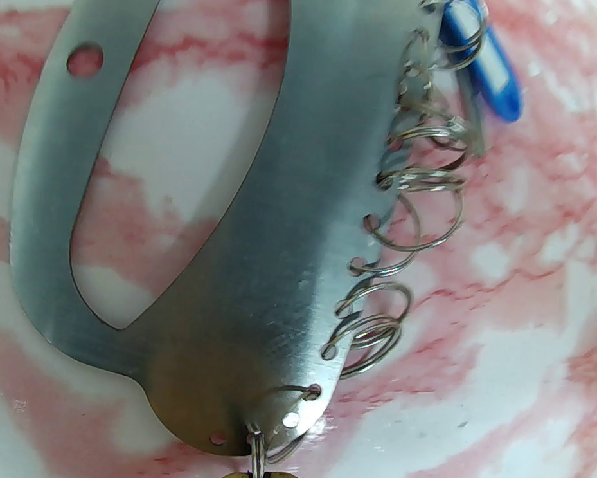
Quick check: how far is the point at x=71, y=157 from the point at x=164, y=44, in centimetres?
3.2 centimetres
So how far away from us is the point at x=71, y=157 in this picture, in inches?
3.1 inches
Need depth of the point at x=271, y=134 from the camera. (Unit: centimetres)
9.1 centimetres
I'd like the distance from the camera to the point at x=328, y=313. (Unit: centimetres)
9.5 centimetres
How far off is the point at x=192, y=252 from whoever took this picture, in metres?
0.092 metres
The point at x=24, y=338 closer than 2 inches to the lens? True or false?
false
